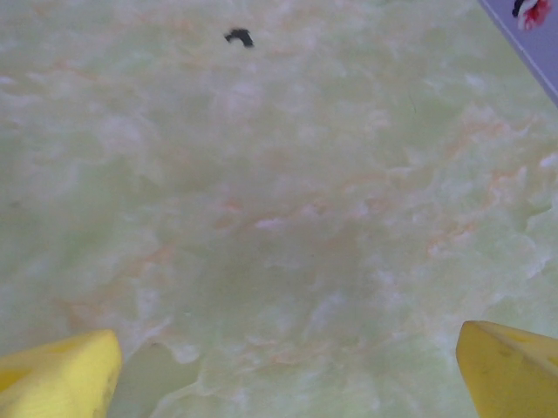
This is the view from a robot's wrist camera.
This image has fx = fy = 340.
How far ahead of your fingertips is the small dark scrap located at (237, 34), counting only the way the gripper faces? about 0.202 m
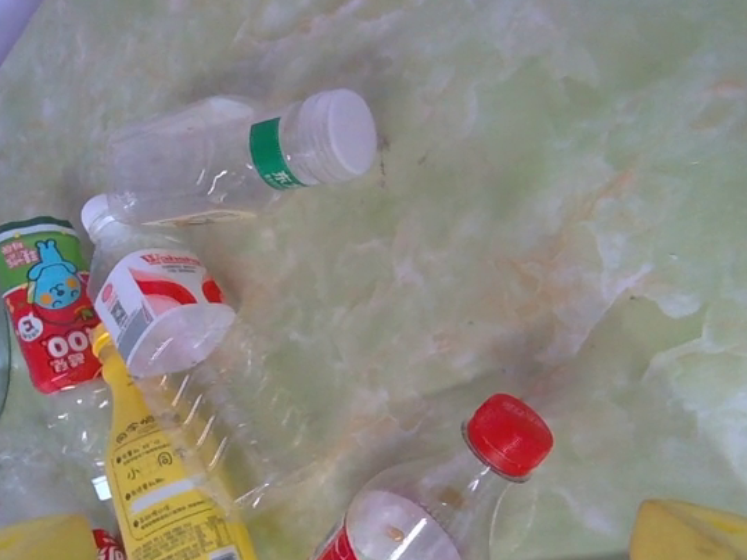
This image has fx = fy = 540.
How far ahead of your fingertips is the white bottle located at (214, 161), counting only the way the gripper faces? about 0.209 m
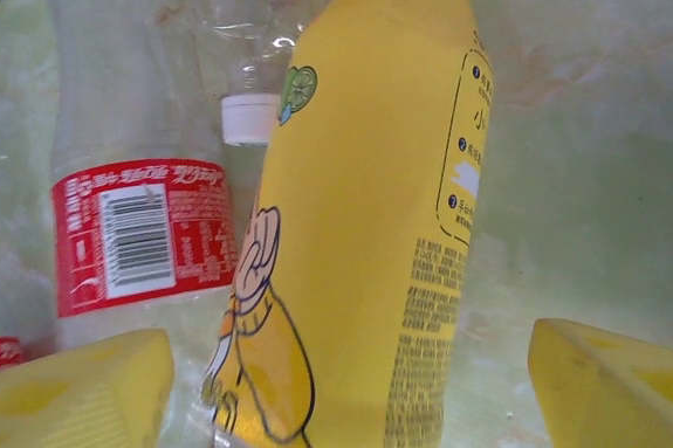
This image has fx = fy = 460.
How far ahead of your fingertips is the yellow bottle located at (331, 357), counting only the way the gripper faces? about 0.008 m
